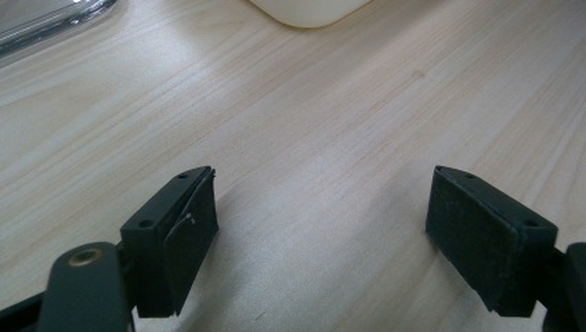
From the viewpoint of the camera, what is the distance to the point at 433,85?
0.455ft

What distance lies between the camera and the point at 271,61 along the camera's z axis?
0.144 m

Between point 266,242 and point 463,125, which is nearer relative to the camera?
point 266,242

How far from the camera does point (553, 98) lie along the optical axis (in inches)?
5.33

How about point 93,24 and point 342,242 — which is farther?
point 93,24

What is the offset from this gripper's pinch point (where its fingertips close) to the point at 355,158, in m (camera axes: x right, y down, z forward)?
(0.015, -0.011, 0.006)

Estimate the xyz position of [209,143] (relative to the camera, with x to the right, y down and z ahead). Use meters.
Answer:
(-0.034, -0.009, 0.122)

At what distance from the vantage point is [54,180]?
113mm

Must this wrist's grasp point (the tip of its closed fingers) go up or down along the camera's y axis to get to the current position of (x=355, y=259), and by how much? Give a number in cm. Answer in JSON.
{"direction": "down", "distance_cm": 2.4}

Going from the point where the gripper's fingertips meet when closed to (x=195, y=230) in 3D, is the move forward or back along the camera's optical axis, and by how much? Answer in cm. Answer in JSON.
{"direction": "back", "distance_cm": 3.7}

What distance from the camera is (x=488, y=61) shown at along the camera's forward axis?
0.147 meters

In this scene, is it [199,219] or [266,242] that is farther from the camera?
[266,242]

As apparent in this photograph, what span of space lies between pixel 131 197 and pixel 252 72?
0.075 m

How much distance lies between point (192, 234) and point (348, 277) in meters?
0.053

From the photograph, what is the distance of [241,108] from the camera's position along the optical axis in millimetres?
131

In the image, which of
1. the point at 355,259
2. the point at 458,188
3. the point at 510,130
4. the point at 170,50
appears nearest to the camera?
the point at 458,188

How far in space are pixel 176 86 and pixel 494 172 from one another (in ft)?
0.457

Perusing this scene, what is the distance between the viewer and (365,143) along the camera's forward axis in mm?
123

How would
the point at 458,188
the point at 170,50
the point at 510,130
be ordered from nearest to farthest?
the point at 458,188
the point at 510,130
the point at 170,50

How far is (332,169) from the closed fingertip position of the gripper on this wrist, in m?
0.009

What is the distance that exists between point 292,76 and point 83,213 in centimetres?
10.1

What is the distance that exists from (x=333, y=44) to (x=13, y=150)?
0.481ft

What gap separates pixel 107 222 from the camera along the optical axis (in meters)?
0.106

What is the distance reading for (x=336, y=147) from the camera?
0.122m

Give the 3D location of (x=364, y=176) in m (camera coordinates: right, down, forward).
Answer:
(0.027, 0.004, 0.116)

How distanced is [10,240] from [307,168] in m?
0.107

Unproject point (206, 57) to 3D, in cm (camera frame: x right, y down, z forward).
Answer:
(-4.2, -5.3, 14.5)
